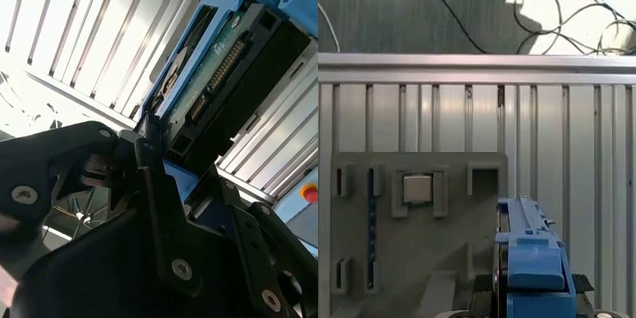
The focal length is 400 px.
Estimate the distance between the camera and the square silver chip at (417, 188). (in millimeters) Return JSON.
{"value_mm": 466}
what's the real distance the disk at (535, 286) to the grey holder at (436, 227)
(in millimeters) Return JSON.
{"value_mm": 362}
Are the camera and point (392, 313) separated by more than 800 mm? Return JSON.
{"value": false}
How much distance separates the camera from the disk at (535, 286), in millimeters? Return JSON.
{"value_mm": 122}
From the camera, how far is the grey holder at (436, 227), in millimeters? Return JSON.
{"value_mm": 476}
What's the camera's distance to point (610, 30), in millimeters? Return JSON.
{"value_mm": 1314}
